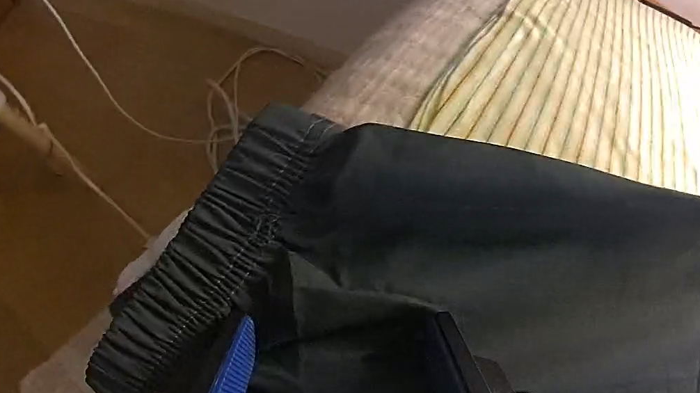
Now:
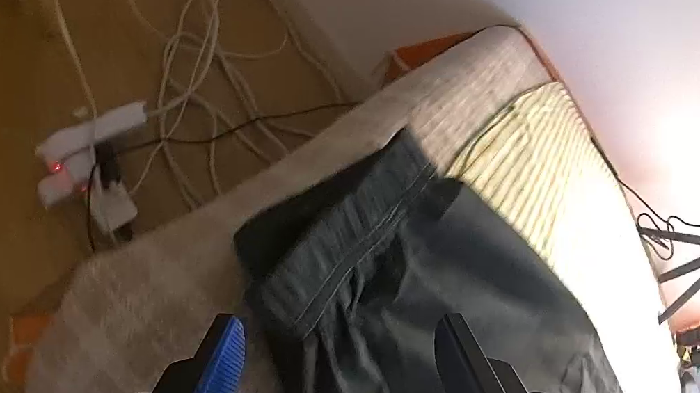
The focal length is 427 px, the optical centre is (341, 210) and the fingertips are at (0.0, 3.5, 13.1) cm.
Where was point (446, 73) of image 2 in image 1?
[402, 19]
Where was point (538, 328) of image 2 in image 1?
[611, 263]
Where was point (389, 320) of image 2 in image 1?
[311, 356]
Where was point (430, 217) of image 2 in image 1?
[322, 202]
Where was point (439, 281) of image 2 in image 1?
[379, 276]
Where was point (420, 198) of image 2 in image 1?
[300, 185]
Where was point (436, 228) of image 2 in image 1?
[345, 211]
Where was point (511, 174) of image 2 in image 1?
[527, 78]
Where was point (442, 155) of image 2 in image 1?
[401, 105]
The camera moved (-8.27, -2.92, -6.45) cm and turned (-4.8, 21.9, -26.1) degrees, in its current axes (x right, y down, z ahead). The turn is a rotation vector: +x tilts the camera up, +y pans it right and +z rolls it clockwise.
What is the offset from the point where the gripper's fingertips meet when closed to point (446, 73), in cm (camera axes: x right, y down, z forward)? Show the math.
In image 1: (402, 19)
Lens distortion: noticeable, but triangulation still works here
Corrected for the turn = (402, 19) rotated by (4.8, -21.9, 26.1) degrees = (331, -10)
Shift in x = 331 - 446 = -115 px
Pixels from centre = 331 - 341 = -10 px
Depth = (focal length * move right - pixels from centre * move ahead) / shift = (427 * (-8.27) - (-10) * (-6.45)) / (-115) = (-3531.29 - 64.5) / (-115) = -3595.79 / (-115) = 31.3 cm
Right of the camera ~ 8.2 cm
Down from the camera ~ -10.6 cm
From the fingertips = (right, down, depth) - fingertips = (8.2, -10.6, 31.3) - (0.0, 3.5, 13.1) = (8.2, -14.1, 18.2) cm
Would closing now pinch that exact spot? no
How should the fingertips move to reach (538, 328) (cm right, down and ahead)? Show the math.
In image 1: (611, 263)
Lens distortion: noticeable, but triangulation still works here
Corrected for the turn = (611, 263) rotated by (4.8, -21.9, 26.1) degrees = (388, 287)
Shift in x = 388 - 538 = -150 px
Pixels from centre = 388 - 341 = 47 px
Depth = (focal length * move right - pixels from centre * move ahead) / shift = (427 * (-8.27) - 47 * (-6.45)) / (-150) = (-3531.29 - (-303.15)) / (-150) = -3228.14 / (-150) = 21.5 cm
Right of the camera ~ 11.1 cm
Down from the camera ~ 6.7 cm
From the fingertips = (right, down, depth) - fingertips = (11.1, 6.7, 21.5) - (0.0, 3.5, 13.1) = (11.1, 3.2, 8.4) cm
Would closing now pinch that exact spot? no
